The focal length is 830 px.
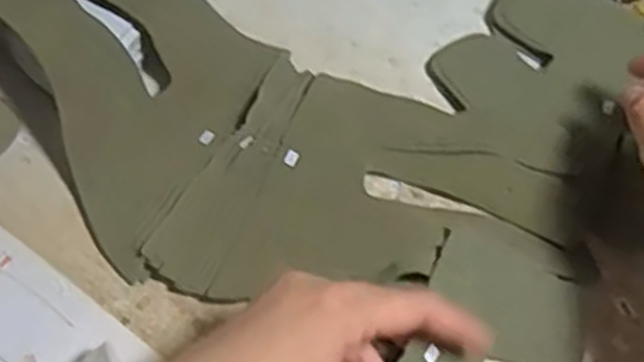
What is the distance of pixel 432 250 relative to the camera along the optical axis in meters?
0.404

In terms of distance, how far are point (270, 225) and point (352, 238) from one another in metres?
0.041

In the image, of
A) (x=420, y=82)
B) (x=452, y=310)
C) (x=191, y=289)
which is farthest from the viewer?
(x=420, y=82)

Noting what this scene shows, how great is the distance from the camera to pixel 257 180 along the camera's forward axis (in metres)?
0.429

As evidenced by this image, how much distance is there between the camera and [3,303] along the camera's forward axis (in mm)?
390

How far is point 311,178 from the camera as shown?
0.430m

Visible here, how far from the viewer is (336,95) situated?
46.8cm

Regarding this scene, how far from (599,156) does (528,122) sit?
0.040 metres

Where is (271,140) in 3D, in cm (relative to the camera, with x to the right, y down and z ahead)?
(-2.7, -2.2, 43.8)

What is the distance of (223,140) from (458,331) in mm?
162

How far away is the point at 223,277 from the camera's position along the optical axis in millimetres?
398

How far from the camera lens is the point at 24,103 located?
44.6cm

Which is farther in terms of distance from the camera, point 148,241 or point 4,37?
point 4,37

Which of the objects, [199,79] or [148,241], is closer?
[148,241]

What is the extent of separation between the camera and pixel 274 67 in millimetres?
467

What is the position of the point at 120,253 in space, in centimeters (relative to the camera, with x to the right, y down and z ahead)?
(-9.8, 3.5, 39.7)

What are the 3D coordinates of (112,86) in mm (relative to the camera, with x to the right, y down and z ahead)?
(-113, -50, 433)

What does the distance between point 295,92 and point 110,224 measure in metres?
0.129

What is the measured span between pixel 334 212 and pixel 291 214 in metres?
0.021

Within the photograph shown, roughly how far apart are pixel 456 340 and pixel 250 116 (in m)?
0.161

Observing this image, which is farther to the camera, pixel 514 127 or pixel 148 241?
pixel 514 127

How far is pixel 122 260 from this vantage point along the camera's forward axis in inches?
15.61

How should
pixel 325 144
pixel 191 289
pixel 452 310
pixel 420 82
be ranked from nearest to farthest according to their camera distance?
pixel 452 310, pixel 191 289, pixel 325 144, pixel 420 82
